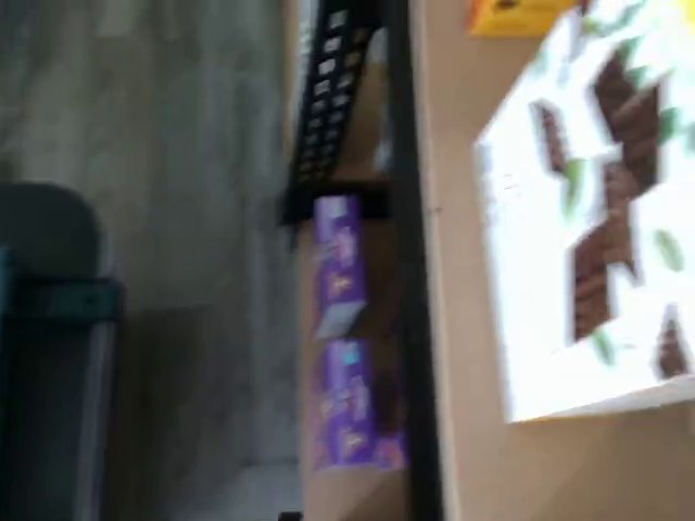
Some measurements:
Any idea how far the tan plank seen at column 468, row 381 is from the spot at column 567, row 175? -> 4.3 inches
The spot at column 294, row 444 to the taller white box seen at column 597, row 217, how far? -> 32.8 inches
What's the z-distance of the tan plank seen at column 468, row 381 from the camera? -> 11.9 inches
The taller white box seen at column 597, row 217 — depth? -> 8.8 inches
I need to know if the spot at column 647, row 350 is closer than 20 inches to the camera. Return a boolean. -> true
What's the z-distance of the spot at column 331, row 193 from the camera? -> 38.3 inches
